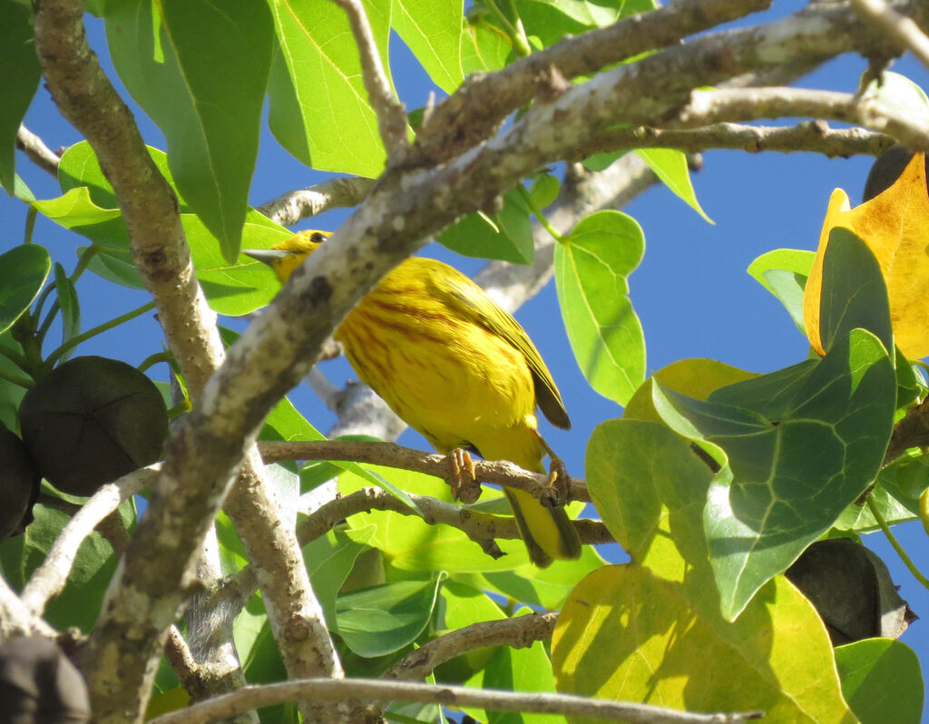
distance from camera to the green leaf at (786, 457): 13.1 inches
estimated depth of the dark round fruit at (92, 424): 14.1 inches
the dark round fruit at (92, 424) width: 1.4 inches
grip width for the green leaf at (786, 457): 2.6 inches
